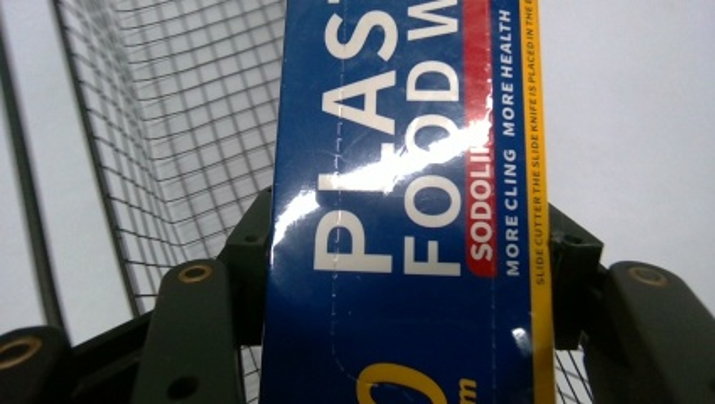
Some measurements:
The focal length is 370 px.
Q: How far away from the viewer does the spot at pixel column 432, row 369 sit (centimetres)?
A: approx. 6.8 centimetres
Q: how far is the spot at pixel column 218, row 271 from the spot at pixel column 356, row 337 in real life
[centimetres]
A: approx. 3.1 centimetres
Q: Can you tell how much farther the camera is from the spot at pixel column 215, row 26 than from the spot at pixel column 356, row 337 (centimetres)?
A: approx. 17.2 centimetres
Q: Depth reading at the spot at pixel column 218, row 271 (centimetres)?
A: approx. 7.4 centimetres
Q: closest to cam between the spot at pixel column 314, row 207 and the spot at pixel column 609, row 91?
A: the spot at pixel column 314, row 207
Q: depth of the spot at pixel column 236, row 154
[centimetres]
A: approx. 22.7 centimetres
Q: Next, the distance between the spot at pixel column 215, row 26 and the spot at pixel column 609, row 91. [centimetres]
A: approx. 26.5 centimetres
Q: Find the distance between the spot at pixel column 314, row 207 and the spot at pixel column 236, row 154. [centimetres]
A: approx. 16.8 centimetres
